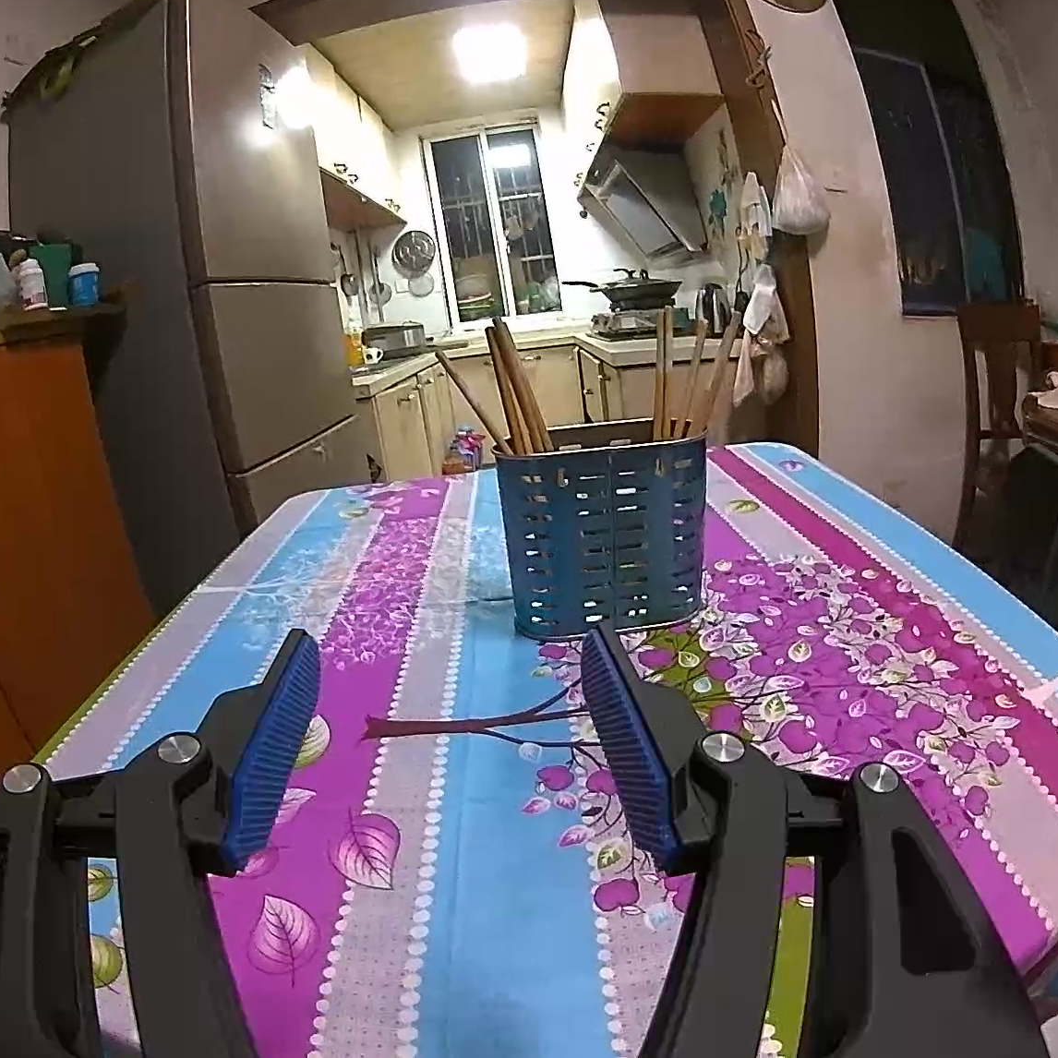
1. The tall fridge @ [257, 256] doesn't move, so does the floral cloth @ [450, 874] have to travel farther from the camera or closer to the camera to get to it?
farther
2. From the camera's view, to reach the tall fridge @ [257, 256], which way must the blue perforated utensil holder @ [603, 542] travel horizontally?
left
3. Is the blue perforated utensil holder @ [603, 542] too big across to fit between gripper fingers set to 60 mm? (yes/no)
yes
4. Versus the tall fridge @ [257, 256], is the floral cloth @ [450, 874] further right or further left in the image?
right
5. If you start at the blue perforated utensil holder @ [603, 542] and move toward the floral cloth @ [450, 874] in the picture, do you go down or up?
down
